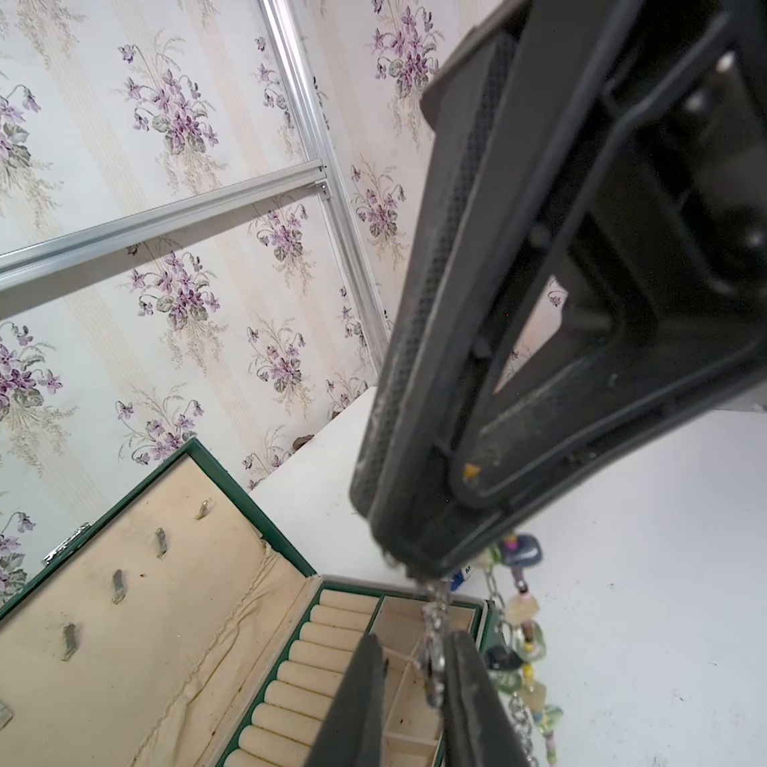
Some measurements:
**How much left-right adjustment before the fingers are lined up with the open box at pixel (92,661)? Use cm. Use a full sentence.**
The off-center distance of the open box at pixel (92,661) from the gripper centerline is 21.8 centimetres to the left.

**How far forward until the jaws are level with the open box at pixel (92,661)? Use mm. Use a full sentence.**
Counting only the direction the gripper points, the open box at pixel (92,661) is ahead of the jaw tips by 134 millimetres.

